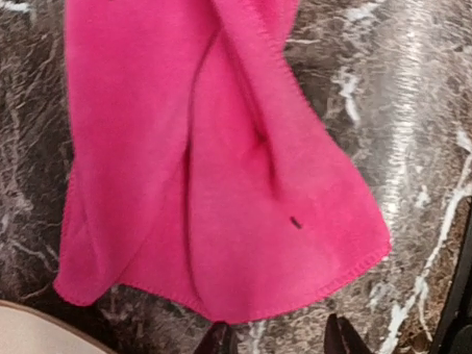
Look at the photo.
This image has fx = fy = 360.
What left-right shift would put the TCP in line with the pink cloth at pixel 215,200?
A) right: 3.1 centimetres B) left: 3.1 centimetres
B
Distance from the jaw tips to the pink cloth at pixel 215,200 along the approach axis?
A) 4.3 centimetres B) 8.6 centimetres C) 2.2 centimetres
B
